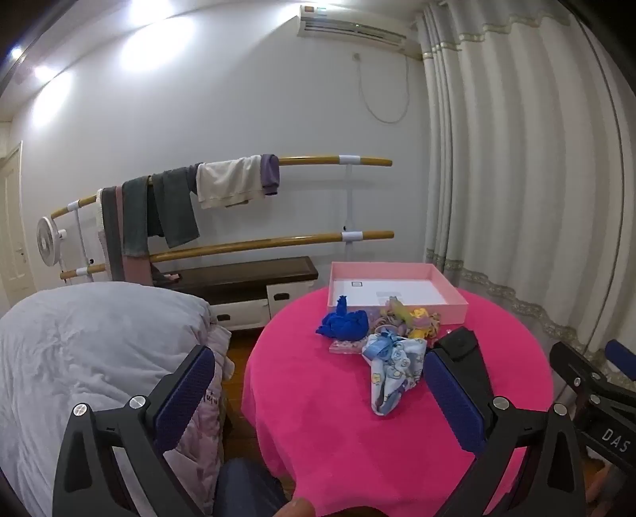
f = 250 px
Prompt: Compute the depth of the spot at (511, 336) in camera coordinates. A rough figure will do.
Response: About 41 cm.

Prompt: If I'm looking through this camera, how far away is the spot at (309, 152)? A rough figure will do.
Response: About 152 cm.

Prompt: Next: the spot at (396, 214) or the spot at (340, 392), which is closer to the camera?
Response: The spot at (340, 392).

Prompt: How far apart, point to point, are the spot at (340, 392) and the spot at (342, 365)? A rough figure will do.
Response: About 6 cm.

